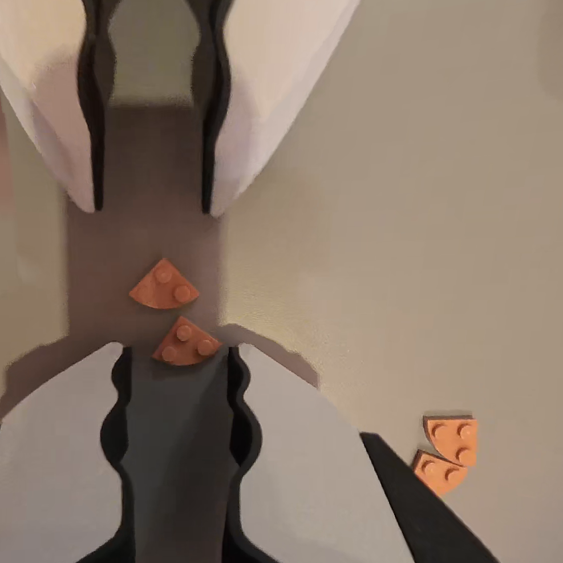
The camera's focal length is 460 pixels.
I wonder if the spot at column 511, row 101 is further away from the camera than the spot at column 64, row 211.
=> yes
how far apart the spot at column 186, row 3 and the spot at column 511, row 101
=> 0.100 meters
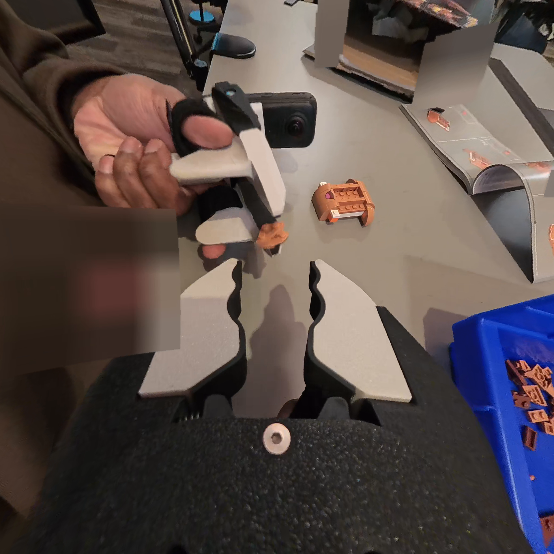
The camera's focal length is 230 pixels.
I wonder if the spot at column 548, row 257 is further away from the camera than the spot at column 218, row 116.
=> yes
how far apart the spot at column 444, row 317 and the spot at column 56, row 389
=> 0.320 meters
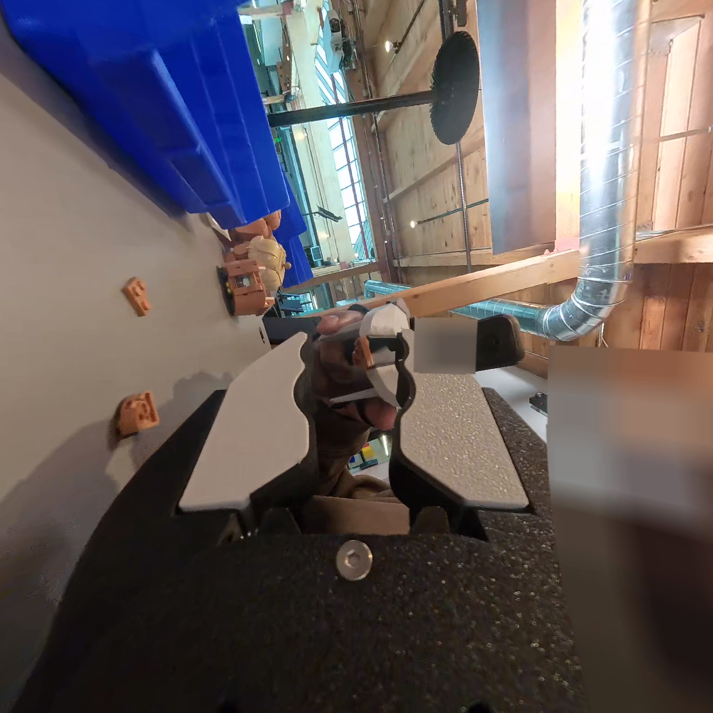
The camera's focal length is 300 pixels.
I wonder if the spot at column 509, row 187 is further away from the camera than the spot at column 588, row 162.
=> yes
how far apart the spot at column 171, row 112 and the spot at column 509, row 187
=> 2.490 meters
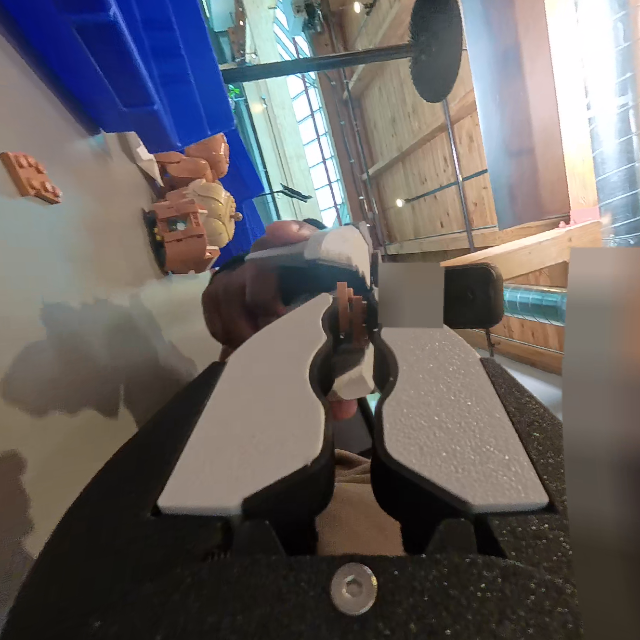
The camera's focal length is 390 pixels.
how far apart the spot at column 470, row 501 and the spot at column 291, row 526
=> 0.034 meters
